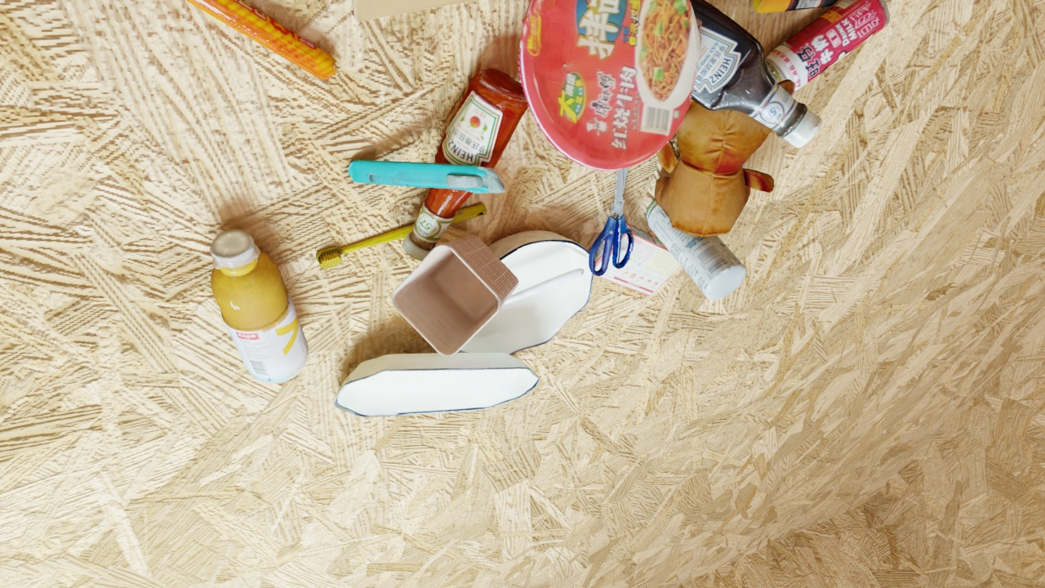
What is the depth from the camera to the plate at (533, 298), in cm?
93.9
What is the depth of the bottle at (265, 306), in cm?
74.5
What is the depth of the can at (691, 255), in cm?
93.9
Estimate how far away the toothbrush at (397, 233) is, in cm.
79.8
